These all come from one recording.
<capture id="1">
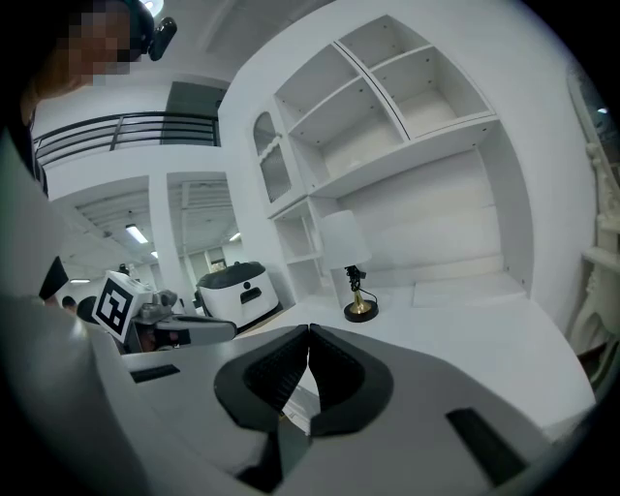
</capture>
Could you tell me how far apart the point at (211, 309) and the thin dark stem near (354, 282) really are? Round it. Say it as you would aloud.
ninety-six centimetres
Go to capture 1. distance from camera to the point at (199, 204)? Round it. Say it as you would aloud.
two hundred thirty-nine centimetres
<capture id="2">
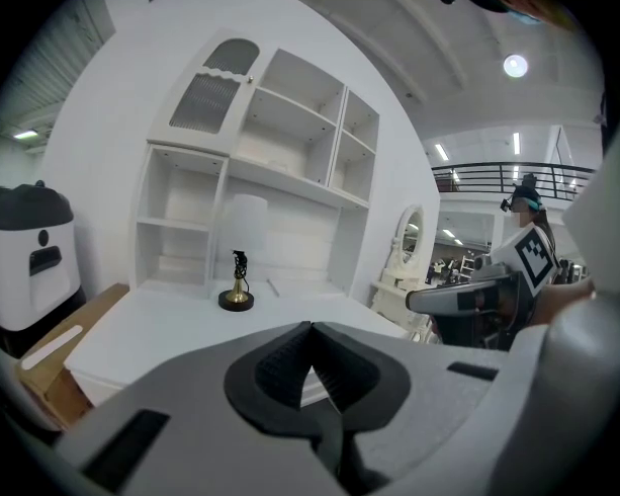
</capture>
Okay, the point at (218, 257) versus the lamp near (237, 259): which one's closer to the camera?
the lamp near (237, 259)
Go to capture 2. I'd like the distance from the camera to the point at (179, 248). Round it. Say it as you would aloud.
sixty-one centimetres
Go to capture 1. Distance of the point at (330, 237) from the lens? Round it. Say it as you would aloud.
forty-seven centimetres
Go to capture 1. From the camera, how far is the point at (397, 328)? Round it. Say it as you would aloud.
thirty-eight centimetres
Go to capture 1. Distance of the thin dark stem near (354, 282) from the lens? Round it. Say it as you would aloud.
fifty-one centimetres
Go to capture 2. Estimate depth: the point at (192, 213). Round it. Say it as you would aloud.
sixty-one centimetres
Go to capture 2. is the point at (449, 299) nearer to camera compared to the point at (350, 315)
yes
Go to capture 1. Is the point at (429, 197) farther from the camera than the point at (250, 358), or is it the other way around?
the point at (429, 197)
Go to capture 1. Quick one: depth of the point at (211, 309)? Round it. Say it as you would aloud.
eighty-six centimetres
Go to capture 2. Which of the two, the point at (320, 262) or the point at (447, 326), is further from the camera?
the point at (320, 262)
